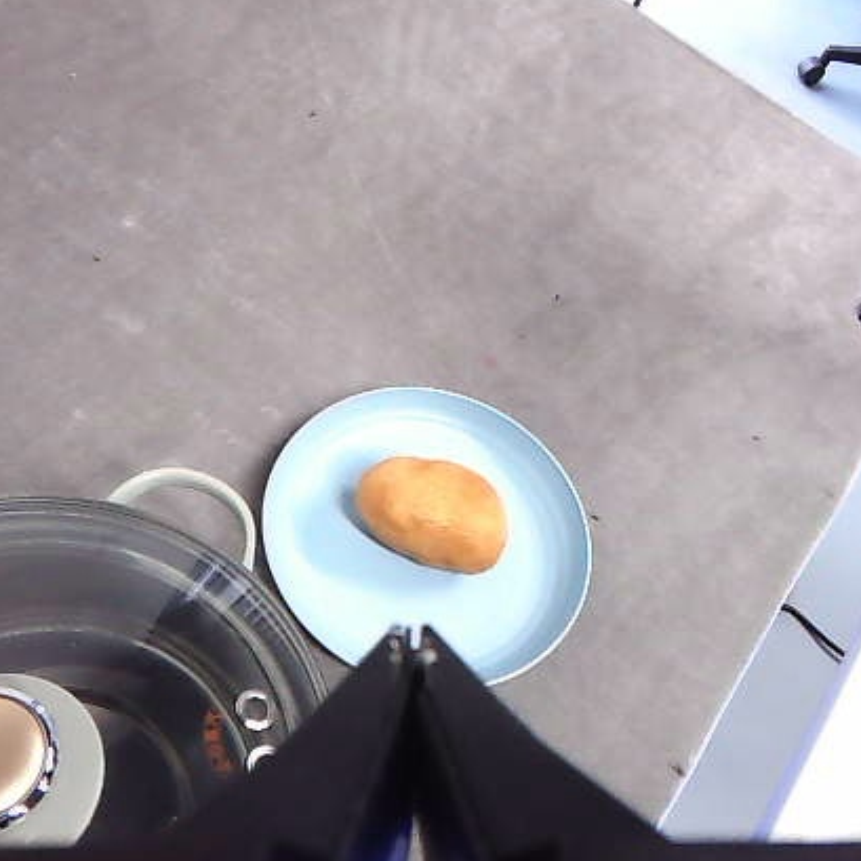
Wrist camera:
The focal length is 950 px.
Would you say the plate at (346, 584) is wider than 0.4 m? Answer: No
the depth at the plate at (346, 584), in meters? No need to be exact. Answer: 0.56 m
